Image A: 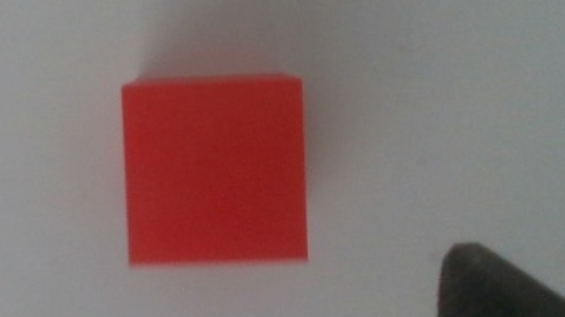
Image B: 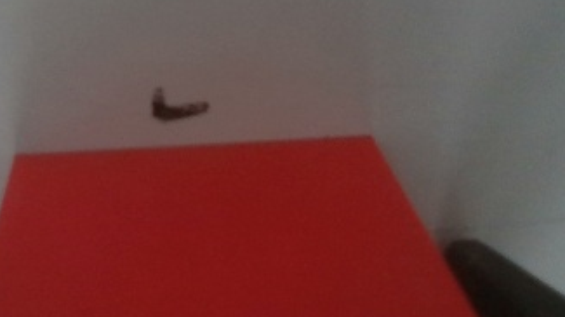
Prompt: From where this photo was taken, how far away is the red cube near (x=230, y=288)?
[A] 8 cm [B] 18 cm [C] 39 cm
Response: A

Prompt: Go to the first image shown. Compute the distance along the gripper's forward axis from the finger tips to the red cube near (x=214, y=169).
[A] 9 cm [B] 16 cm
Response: A

